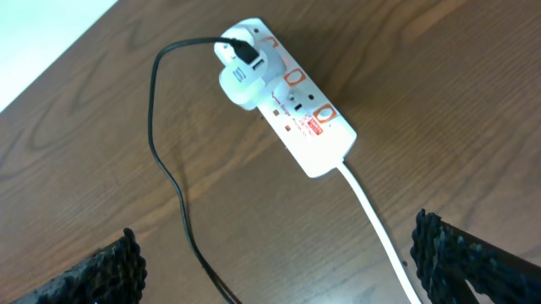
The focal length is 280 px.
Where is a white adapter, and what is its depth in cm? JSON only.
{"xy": [269, 84], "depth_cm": 28.5}
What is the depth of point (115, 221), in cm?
37.3
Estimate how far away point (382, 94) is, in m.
0.30
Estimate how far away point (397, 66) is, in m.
0.30
